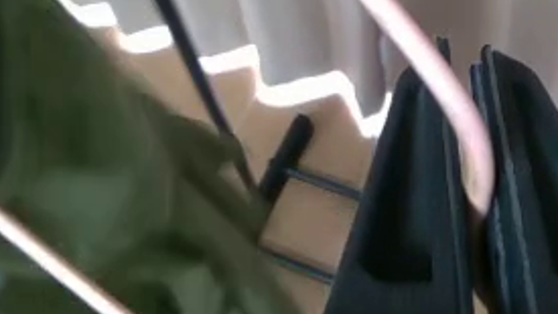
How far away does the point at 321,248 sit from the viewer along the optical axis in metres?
1.163

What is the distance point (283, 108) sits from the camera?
1301 mm

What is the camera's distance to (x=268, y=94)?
1.317 metres

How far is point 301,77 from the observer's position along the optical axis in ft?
4.228

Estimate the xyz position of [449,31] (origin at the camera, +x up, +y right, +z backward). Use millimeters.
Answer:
(186, 253, -953)

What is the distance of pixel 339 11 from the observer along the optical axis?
3.381 ft

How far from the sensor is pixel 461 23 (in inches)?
36.25

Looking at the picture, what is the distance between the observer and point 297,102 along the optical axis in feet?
4.249

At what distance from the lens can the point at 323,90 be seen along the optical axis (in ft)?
4.159

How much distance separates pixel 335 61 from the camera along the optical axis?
46.55 inches
